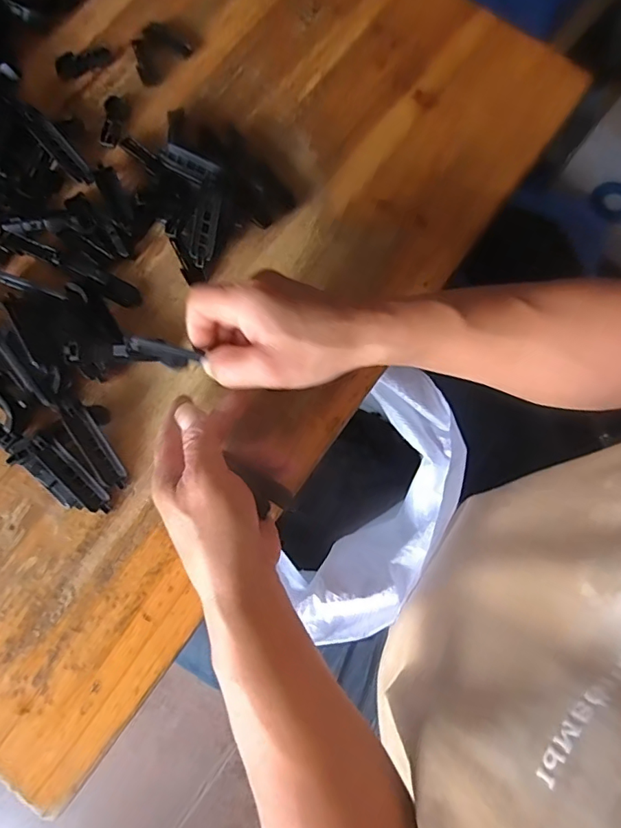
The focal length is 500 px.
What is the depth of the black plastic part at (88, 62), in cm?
46.0
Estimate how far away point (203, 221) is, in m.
0.405
